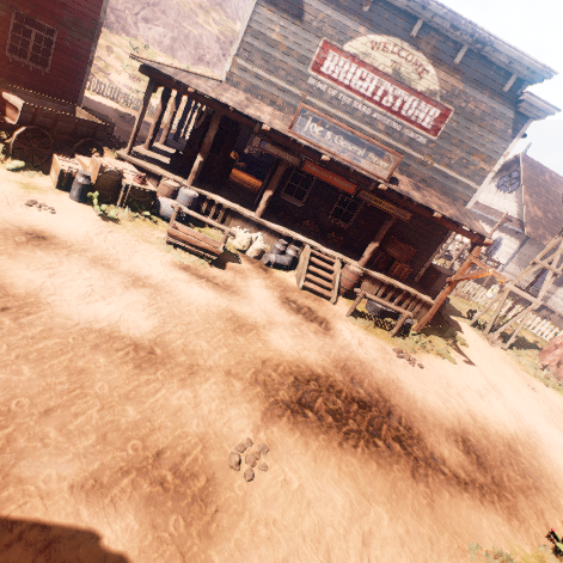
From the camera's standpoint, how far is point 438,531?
585 centimetres

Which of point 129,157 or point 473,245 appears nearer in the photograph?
point 129,157

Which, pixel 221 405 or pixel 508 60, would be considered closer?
pixel 221 405

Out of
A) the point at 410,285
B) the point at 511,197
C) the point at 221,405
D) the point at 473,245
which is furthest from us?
the point at 511,197

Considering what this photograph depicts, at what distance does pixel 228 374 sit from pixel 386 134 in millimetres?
10833

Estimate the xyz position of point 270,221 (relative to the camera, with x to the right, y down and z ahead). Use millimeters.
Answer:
(-428, -2045, 13175)

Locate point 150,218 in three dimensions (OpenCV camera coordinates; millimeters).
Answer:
(-3848, -1832, 10762)

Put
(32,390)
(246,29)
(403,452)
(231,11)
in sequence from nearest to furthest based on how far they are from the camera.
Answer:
(32,390) < (403,452) < (246,29) < (231,11)

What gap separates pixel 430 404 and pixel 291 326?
3.71m

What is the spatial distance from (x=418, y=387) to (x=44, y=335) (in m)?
8.41

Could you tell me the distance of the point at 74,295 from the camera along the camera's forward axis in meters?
6.23

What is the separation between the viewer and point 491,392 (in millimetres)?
12047

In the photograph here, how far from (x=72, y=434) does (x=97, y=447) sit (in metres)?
0.32

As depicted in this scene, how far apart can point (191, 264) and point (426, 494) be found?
6749 millimetres

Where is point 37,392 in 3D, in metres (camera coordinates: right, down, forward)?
(-2.96, 1.35, 4.35)

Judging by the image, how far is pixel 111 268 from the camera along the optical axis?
758 cm

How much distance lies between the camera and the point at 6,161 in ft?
30.8

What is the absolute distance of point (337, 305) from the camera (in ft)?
40.3

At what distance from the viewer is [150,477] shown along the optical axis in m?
4.20

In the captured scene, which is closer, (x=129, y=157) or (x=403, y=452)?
(x=403, y=452)

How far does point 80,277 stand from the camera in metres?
6.72

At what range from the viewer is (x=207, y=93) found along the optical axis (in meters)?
10.9

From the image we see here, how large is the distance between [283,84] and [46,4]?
878 cm
